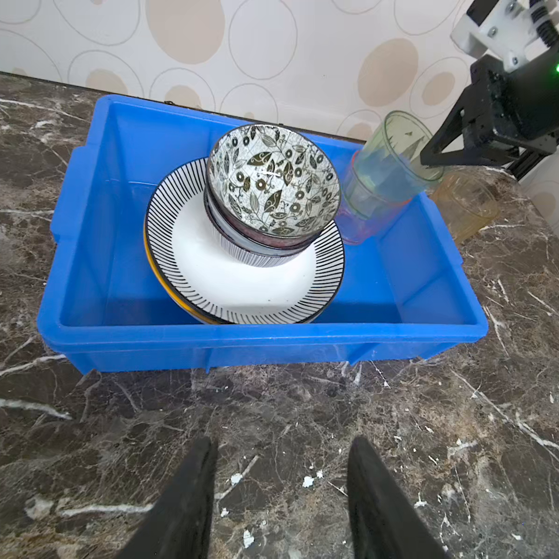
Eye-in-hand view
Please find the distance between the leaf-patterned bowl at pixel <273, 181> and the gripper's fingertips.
roughly 269 millimetres
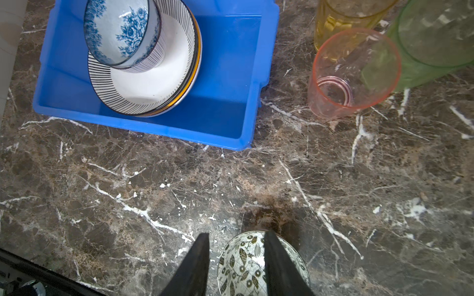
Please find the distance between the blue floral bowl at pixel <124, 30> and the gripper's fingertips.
roughly 340 millimetres
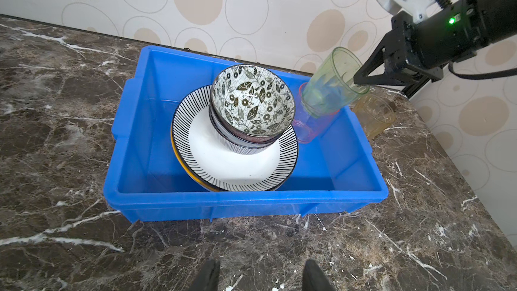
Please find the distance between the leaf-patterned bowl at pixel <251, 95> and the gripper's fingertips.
roughly 267 millimetres
